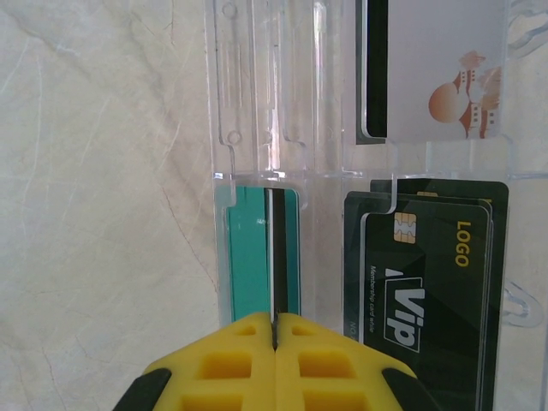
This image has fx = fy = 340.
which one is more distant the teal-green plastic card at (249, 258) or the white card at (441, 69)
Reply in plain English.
Out of the teal-green plastic card at (249, 258) and the white card at (441, 69), the one further from the camera is the teal-green plastic card.
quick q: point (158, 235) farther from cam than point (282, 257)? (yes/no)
Yes.
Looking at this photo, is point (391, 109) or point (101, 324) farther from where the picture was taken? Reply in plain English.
Ranking point (391, 109) and point (101, 324) by depth, the farther comes out as point (101, 324).
